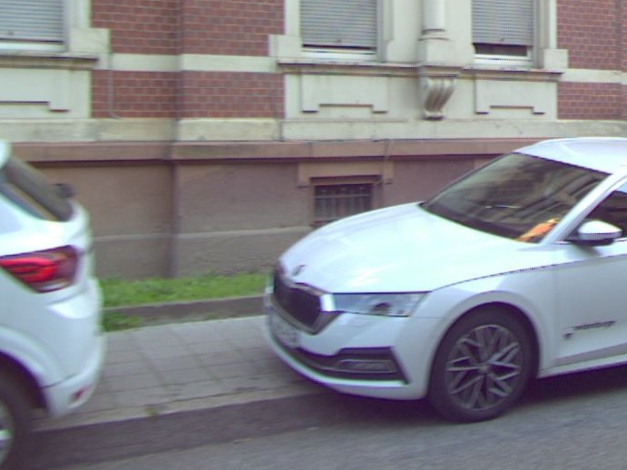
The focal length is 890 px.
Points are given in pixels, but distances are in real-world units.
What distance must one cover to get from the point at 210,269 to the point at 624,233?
4346 millimetres

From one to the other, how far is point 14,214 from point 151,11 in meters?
5.39

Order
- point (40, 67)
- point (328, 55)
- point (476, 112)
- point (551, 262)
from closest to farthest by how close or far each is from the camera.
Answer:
point (551, 262)
point (40, 67)
point (328, 55)
point (476, 112)

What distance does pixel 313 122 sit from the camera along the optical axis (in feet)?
31.8

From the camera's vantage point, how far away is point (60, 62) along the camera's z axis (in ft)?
30.0

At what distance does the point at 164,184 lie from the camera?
375 inches

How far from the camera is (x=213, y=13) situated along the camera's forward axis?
9342 millimetres

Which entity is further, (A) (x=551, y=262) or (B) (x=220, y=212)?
(B) (x=220, y=212)

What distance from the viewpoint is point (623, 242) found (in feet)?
17.6

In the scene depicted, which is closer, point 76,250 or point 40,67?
point 76,250

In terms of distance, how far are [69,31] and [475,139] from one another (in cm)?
448

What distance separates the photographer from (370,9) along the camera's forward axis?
33.0 feet

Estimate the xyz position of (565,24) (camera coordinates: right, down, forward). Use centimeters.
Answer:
(315, -252, 1076)

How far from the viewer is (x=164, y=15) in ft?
30.8

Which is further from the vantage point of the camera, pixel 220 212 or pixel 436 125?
pixel 436 125

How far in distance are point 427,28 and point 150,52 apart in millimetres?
2967

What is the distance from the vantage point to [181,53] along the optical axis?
928 cm

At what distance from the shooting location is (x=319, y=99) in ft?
32.1

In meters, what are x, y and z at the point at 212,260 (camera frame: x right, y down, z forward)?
(-0.97, 0.23, 9.49)

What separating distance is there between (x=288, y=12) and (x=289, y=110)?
1004 mm

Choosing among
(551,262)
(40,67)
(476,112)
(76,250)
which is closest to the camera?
(76,250)

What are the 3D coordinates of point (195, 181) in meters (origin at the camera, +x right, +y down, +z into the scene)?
(-1.14, -0.53, 9.35)

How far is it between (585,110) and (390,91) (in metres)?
2.72
